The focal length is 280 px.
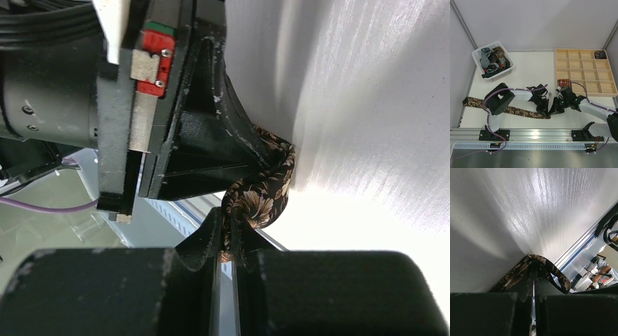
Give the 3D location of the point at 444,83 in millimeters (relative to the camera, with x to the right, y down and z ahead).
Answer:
(86, -32, 103)

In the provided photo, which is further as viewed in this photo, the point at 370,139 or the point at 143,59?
the point at 370,139

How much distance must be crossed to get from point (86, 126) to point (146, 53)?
4.8 cm

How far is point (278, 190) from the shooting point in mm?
162

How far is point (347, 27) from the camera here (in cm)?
11.8

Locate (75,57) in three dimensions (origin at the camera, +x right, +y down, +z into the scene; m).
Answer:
(-0.056, -0.039, 0.094)

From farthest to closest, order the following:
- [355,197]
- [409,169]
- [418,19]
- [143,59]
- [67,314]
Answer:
[355,197] → [409,169] → [418,19] → [143,59] → [67,314]

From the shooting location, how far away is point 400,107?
4.71 inches

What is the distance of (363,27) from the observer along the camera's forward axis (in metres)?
0.114

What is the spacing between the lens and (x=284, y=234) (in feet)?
0.809

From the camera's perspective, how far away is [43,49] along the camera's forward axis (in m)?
0.091

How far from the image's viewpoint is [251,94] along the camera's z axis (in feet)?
0.604

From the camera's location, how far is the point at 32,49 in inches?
3.56

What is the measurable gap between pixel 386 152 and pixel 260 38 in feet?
0.313

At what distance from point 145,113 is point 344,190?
134 millimetres

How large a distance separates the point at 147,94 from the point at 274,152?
10.6cm

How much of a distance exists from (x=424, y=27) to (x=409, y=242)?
0.118 meters

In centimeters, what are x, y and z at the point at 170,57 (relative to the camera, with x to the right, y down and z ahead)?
(-1.8, -3.2, 7.9)

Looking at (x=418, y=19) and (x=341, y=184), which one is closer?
(x=418, y=19)

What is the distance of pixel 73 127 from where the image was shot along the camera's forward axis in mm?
107

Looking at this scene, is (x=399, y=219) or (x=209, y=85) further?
(x=399, y=219)

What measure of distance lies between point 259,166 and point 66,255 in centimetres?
13.5

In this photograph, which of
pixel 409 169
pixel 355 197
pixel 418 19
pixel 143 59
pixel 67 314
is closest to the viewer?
pixel 67 314
